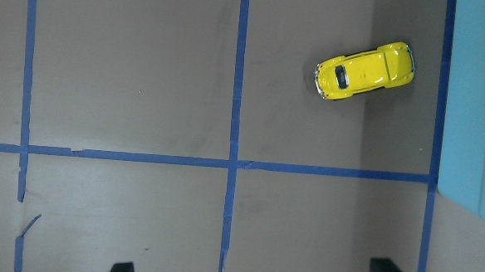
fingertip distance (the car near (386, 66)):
33.5 centimetres
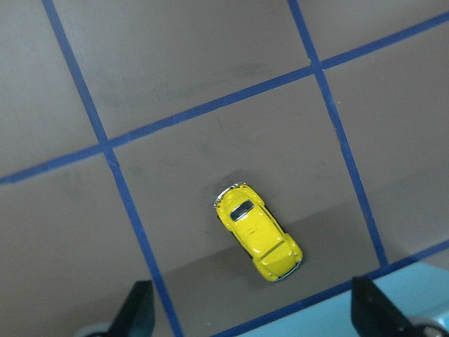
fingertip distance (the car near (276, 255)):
17.7 centimetres
